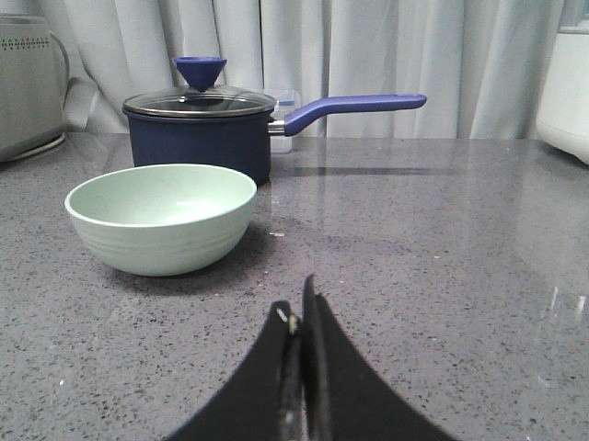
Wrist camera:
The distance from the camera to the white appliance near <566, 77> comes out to 56.5 cm.
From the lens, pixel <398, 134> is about 73.7 cm away.
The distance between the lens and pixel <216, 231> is 29.8 cm.
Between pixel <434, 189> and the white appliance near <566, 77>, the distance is 24.1 cm.
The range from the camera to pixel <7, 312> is 28.8 cm.
